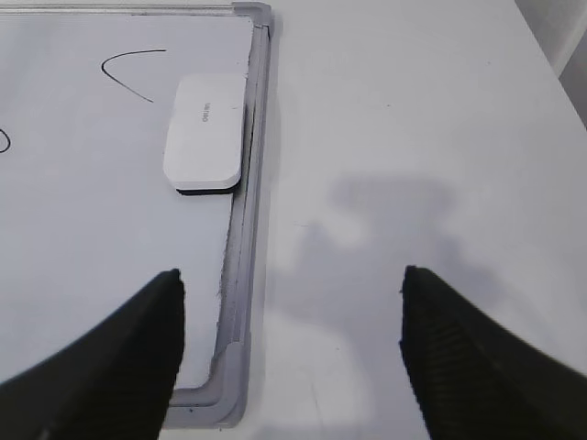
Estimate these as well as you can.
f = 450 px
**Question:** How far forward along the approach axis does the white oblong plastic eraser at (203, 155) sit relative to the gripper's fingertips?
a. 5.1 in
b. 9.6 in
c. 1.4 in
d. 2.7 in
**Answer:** b.

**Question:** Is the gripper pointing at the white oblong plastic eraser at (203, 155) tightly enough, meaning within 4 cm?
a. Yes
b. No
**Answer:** b.

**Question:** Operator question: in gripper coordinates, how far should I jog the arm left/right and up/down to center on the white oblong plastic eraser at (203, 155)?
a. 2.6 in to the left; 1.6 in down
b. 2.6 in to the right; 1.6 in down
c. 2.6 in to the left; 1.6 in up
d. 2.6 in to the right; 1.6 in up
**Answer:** a.

